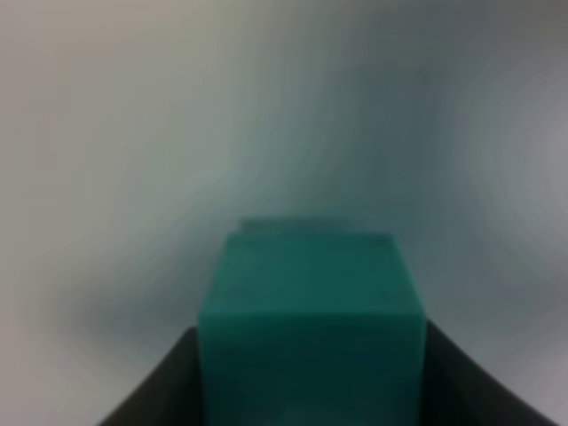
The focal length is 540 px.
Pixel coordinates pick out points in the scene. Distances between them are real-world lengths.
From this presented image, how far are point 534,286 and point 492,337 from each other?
5.4 cm

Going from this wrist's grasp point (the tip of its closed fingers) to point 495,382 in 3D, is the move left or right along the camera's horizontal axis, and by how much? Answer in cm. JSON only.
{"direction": "right", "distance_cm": 3.6}

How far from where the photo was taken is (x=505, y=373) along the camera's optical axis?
10.4 centimetres

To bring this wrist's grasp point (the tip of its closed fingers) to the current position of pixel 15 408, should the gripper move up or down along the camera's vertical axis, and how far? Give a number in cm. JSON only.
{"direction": "down", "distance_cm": 2.5}

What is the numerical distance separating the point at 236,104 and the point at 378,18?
0.115 feet

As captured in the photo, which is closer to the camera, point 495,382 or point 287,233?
point 495,382

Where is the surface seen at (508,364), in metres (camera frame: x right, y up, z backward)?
(0.042, -0.028, -0.103)

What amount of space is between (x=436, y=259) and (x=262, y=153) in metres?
0.057

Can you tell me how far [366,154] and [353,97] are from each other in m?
0.015

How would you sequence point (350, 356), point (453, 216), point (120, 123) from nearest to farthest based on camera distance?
point (350, 356) → point (120, 123) → point (453, 216)

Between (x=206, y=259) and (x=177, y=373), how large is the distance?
0.045 m

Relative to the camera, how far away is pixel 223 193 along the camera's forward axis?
0.425 feet

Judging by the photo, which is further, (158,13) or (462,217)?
(462,217)

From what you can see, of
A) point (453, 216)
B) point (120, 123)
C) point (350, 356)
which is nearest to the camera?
point (350, 356)

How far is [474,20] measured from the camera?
0.117 meters

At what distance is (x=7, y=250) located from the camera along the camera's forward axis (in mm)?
130

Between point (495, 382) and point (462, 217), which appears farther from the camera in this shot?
point (462, 217)

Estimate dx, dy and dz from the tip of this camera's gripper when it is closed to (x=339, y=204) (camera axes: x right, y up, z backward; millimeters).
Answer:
(11, 32, -15)

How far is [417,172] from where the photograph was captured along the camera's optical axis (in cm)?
13.3

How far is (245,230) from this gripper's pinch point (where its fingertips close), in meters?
0.033

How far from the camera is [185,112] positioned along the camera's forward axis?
11.9cm

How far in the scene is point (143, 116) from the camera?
11.8 cm

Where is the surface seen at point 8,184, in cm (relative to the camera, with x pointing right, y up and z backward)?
(-6.2, 0.7, -12.2)

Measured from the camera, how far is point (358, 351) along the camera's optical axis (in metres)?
0.097

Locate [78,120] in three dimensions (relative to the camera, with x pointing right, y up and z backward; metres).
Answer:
(-0.045, 0.020, -0.117)

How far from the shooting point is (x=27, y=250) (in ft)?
0.429

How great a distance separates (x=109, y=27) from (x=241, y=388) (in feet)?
0.245
